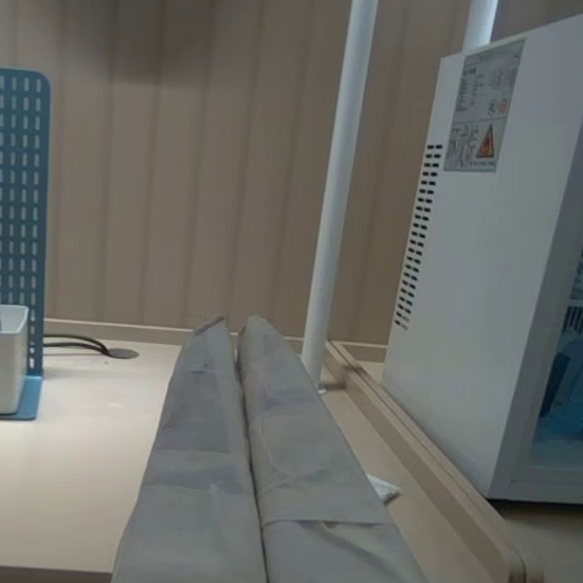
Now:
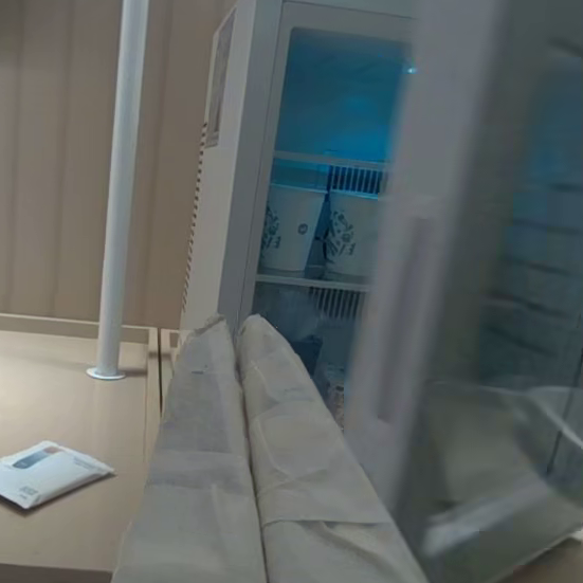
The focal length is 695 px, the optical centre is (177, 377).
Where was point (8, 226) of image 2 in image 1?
[183, 242]
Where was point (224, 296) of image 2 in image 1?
[536, 321]
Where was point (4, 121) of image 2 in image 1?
[186, 139]
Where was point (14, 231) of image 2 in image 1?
[188, 246]
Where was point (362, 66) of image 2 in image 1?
out of view
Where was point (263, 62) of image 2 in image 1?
out of view
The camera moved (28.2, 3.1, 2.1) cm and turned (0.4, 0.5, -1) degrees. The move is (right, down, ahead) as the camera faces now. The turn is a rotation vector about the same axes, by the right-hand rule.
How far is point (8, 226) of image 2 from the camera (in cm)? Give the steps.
In image 1: (183, 242)
Lens distortion: small
With the camera's turn undone = (183, 242) rotated by (-0.4, -0.5, 1) degrees = (179, 247)
Parallax in x = 179 - 8 = 171 px
Pixels from centre = 179 - 177 = 2 px
Depth = (focal length × move right - pixels from centre × move ahead) / parallax = (695 × 28.2 - 2 × 2.1) / 171 = (19599 - 4.2) / 171 = 19594.8 / 171 = 114.6 cm
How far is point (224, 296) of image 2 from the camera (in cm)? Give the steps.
In image 1: (536, 321)
Lens distortion: small
With the camera's turn undone = (536, 321) rotated by (-0.4, -0.5, 1) degrees = (529, 332)
Parallax in x = 529 - 224 = 305 px
Pixels from centre = 529 - 177 = 352 px
Depth = (focal length × move right - pixels from centre × move ahead) / parallax = (695 × 28.2 - 352 × 2.1) / 305 = (19599 - 739.2) / 305 = 18859.8 / 305 = 61.8 cm
